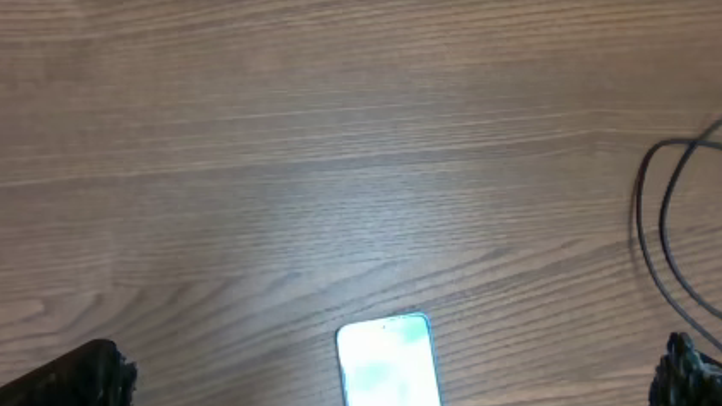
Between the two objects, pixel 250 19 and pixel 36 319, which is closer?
pixel 36 319

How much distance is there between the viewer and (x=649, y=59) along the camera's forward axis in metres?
0.561

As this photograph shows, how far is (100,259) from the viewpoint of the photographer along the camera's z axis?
0.439m

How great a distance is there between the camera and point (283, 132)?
482 mm

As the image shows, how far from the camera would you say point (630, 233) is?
0.513 metres

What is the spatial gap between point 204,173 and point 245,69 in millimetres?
100

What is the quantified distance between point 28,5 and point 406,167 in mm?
344

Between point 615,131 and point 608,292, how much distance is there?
0.160 m

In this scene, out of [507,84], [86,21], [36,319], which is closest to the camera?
[36,319]

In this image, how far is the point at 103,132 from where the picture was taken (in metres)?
0.459

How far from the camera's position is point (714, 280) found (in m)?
0.517

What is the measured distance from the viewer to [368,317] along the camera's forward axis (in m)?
0.460

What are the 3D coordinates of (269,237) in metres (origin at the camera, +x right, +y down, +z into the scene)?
(-0.074, 0.027, 0.462)

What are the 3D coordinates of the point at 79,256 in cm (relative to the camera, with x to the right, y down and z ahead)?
(-21.2, 4.0, 43.8)

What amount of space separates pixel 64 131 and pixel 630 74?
530mm

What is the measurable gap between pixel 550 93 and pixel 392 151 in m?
0.174

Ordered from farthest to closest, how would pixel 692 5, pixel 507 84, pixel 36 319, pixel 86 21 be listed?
pixel 692 5 → pixel 507 84 → pixel 86 21 → pixel 36 319

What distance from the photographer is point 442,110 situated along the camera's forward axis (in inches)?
20.08

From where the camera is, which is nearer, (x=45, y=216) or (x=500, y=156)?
(x=45, y=216)

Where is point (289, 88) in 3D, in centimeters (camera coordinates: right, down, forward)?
(-6.2, -10.1, 49.2)

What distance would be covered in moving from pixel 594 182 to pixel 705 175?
129mm

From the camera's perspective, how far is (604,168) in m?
0.524

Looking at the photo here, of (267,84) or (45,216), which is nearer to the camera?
(45,216)
